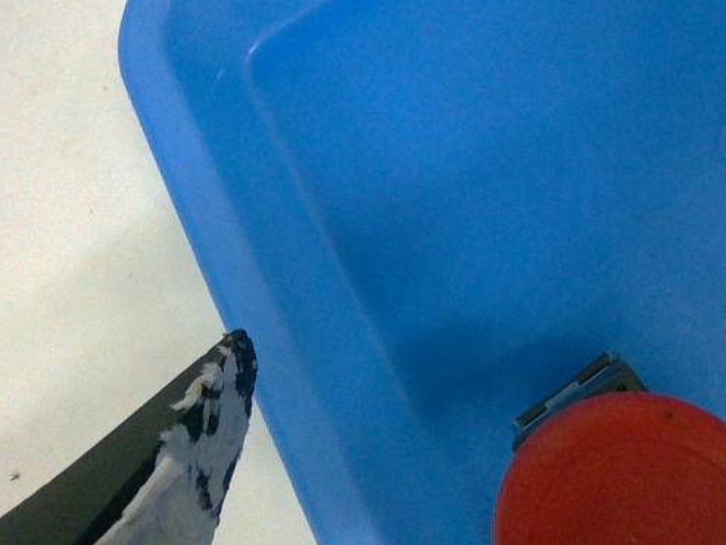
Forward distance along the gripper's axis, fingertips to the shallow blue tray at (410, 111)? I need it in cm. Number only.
8.4

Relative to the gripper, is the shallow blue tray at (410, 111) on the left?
Yep

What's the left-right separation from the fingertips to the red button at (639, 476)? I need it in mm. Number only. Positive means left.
-13

